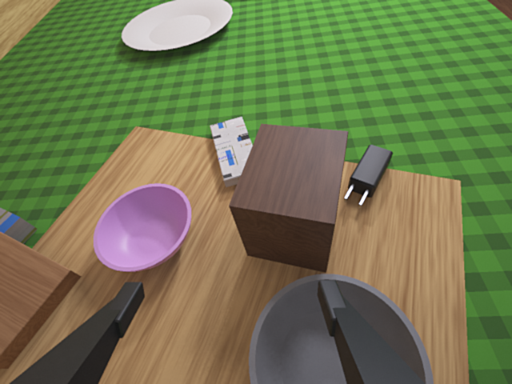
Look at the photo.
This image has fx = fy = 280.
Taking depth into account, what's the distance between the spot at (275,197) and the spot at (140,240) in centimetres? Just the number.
14.3
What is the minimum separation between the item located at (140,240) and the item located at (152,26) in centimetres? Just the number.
27.4
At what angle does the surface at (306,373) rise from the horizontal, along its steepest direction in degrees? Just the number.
0
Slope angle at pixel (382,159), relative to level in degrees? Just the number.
2
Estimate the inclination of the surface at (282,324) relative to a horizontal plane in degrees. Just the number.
50
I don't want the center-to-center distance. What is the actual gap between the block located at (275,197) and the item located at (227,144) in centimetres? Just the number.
1.1
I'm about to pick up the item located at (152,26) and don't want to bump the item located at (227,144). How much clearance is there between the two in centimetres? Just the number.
19.2
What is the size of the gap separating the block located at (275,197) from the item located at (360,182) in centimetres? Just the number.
0.6
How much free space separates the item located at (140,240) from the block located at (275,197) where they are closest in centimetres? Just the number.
4.5
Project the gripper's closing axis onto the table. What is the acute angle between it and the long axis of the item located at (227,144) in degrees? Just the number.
76
